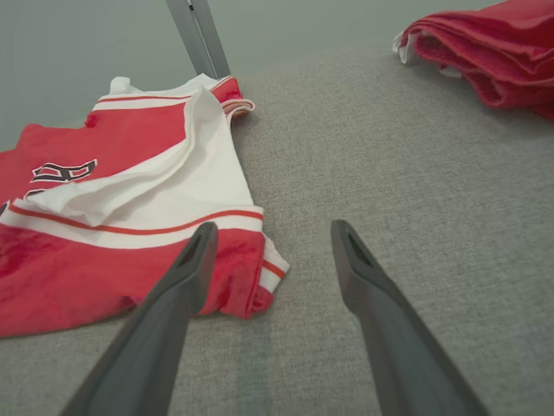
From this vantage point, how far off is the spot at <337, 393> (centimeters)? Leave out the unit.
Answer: 10.7
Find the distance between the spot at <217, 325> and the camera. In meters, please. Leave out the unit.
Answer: 0.129
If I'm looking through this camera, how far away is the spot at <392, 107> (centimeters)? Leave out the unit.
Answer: 20.6
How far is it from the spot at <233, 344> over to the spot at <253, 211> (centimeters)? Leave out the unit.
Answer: 6.2
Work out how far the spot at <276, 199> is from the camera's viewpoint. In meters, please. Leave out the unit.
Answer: 0.167
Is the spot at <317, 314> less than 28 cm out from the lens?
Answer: Yes.
